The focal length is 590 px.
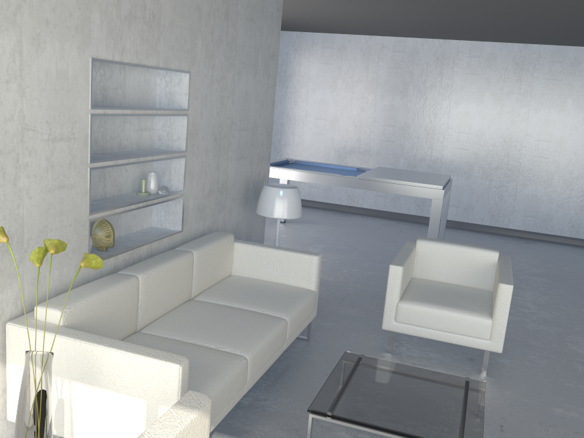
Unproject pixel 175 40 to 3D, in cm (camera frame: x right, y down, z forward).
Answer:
(-66, -101, 336)

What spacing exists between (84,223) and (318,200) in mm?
6117

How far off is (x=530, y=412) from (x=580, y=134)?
5306 mm

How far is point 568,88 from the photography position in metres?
7.47

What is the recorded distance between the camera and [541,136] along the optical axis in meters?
7.67

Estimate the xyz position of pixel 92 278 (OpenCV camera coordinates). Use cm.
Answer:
(-99, 30, 294)

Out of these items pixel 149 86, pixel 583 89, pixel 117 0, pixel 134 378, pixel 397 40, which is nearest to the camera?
pixel 134 378

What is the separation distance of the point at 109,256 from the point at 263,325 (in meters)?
0.88

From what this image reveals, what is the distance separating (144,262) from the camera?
314 centimetres

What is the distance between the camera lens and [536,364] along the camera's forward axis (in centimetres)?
390

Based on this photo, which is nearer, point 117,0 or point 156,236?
point 117,0

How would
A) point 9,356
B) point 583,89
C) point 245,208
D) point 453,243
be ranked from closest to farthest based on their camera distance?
point 9,356 → point 453,243 → point 245,208 → point 583,89

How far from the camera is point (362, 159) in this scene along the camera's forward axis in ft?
27.8

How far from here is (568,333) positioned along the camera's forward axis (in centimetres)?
453

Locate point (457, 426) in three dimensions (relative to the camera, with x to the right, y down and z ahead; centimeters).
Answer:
(75, 94, 267)

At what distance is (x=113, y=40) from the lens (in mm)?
2833

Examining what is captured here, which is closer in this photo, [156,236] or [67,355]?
[67,355]

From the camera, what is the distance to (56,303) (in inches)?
96.9

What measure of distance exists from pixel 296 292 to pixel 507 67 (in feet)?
17.6

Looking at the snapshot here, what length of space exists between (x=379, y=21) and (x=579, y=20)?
2113 mm

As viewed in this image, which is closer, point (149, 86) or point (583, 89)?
point (149, 86)

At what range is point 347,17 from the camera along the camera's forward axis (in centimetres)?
664

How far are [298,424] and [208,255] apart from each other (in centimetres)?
118
